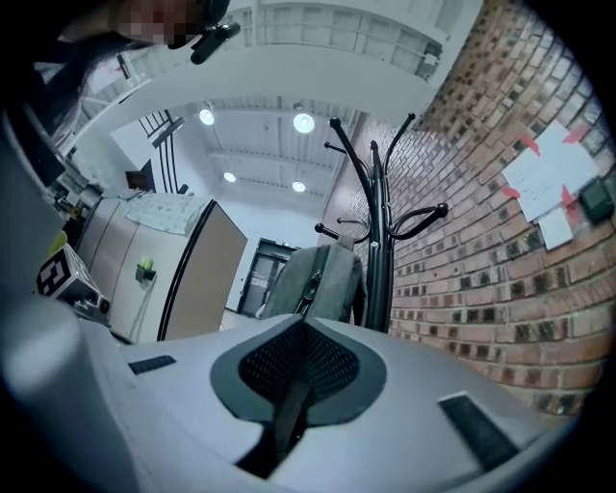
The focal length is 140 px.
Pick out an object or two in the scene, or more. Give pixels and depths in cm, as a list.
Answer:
- backpack [313,284]: 16.1 cm
- black coat stand [380,241]: 26.2 cm

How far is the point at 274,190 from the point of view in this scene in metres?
5.616

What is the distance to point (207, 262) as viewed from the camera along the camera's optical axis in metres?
1.188

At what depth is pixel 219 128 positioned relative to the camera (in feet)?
12.109

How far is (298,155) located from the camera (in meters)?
4.387

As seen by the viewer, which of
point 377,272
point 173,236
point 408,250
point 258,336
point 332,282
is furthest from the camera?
point 173,236

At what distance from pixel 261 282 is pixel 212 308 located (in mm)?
3267

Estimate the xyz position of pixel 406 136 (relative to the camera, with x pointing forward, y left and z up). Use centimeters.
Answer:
(84.9, -78.8, 84.9)

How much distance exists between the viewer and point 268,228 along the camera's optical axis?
507.0cm

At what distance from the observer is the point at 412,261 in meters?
0.684

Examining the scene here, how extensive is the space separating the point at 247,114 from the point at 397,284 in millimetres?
5251

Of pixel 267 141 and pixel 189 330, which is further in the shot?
pixel 267 141

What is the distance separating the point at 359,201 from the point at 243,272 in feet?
13.677

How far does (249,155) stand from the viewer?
4.506 meters

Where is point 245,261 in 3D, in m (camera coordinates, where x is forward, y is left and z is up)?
(4.639, 2.032, -0.587)

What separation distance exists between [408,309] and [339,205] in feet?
9.083

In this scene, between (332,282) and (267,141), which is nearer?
(332,282)

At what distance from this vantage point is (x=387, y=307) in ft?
0.733
